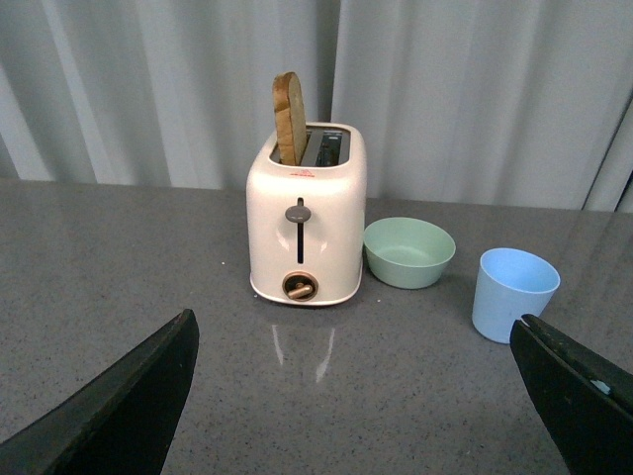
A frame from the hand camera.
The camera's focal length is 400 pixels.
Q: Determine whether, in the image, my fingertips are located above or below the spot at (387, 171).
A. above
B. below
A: B
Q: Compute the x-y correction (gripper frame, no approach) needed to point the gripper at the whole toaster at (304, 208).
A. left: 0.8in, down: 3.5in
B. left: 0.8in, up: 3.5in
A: A
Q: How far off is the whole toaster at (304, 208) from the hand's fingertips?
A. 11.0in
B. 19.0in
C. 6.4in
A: A
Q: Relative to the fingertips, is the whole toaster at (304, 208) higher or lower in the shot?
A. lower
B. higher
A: B
